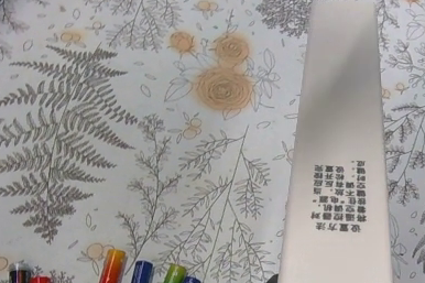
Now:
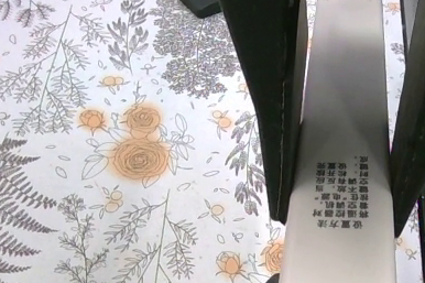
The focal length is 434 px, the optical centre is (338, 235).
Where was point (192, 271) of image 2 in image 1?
[259, 212]
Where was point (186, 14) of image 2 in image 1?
out of view
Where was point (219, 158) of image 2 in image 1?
hidden
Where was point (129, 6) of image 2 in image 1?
out of view
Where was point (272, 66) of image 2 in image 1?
moved
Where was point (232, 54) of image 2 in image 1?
out of view
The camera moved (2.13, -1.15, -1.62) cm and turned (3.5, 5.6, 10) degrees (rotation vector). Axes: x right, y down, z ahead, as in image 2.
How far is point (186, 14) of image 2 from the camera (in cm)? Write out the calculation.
Match in image 1: out of view, so can't triangulate
Depth by eye ≈ 43.2 cm
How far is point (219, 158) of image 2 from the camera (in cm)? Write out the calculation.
Match in image 1: hidden, so can't triangulate
Depth by eye ≈ 36.2 cm
